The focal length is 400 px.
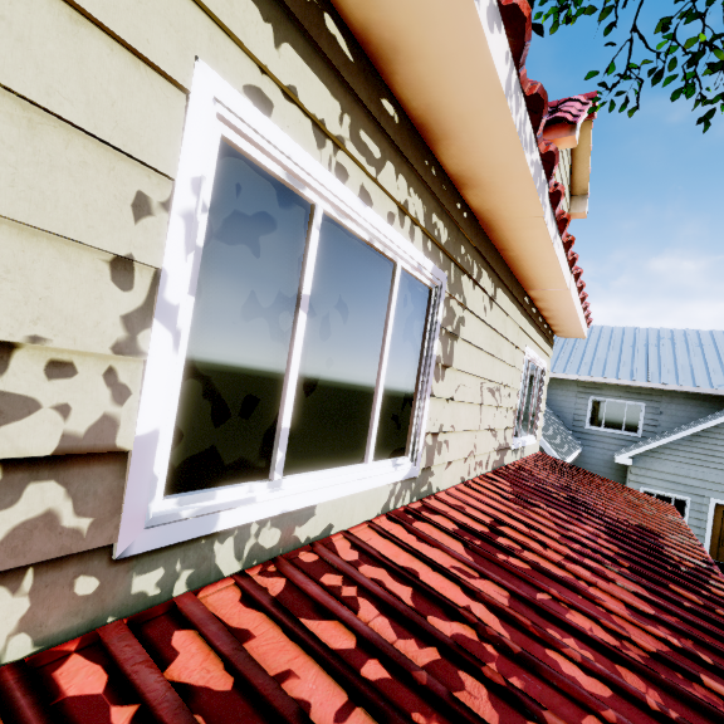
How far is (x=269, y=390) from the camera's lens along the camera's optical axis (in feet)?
5.18

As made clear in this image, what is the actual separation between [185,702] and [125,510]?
486 millimetres

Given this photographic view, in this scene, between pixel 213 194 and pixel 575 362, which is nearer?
pixel 213 194

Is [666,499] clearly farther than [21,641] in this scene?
Yes

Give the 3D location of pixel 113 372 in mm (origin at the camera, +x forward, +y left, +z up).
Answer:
(1039, 643, -29)

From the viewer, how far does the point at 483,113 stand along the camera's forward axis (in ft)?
6.78

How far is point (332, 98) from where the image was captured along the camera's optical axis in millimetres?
1651

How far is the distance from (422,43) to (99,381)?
1789 mm

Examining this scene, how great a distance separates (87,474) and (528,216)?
316cm

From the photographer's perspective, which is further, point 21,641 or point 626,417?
point 626,417

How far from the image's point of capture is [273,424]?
161 centimetres

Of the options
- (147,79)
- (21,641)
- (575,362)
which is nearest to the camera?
(21,641)

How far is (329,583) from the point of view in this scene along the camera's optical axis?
156cm

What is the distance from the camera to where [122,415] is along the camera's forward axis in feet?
3.47

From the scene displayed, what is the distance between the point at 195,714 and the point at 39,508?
0.60 m

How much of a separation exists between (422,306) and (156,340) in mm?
1874

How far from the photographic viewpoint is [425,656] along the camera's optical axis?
1.34m

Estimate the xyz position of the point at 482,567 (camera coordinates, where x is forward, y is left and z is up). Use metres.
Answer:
(2.09, -0.63, -1.09)

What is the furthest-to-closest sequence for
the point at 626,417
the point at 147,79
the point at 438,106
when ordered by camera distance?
1. the point at 626,417
2. the point at 438,106
3. the point at 147,79

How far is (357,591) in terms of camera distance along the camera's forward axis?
1.57 meters

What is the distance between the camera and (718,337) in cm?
1869

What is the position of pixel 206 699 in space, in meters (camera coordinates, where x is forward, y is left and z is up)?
(0.96, 0.38, -0.83)

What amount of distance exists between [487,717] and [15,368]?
1576 mm
